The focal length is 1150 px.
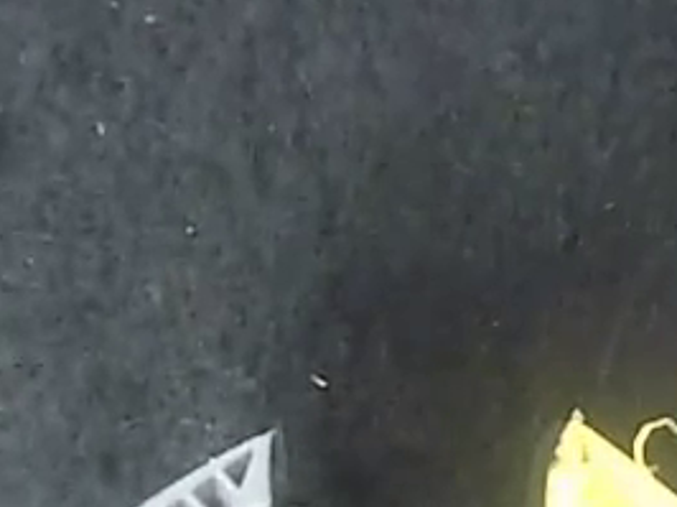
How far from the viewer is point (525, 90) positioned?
0.411 ft

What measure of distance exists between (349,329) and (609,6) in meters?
0.045

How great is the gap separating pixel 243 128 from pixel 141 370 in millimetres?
29

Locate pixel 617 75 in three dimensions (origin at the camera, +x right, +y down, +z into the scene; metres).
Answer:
(0.030, -0.019, 0.125)

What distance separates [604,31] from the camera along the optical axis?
124 mm

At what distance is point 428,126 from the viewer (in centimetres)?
12.6

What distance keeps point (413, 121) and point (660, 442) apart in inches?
1.79

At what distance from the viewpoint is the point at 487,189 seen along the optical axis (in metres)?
0.126

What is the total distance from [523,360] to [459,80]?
0.032m

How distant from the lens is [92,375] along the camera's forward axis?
0.130m

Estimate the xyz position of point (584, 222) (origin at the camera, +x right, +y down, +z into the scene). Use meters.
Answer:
(0.027, -0.003, 0.127)

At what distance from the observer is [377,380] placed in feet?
0.423

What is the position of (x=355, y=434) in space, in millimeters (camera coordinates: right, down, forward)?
(2, 20, 130)

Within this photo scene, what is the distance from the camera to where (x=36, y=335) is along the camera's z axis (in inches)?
5.09

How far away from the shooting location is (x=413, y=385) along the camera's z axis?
12.9 centimetres

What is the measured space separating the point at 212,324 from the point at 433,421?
2.7 cm

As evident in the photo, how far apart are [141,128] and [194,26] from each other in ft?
0.040

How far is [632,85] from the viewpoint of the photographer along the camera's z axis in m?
0.125
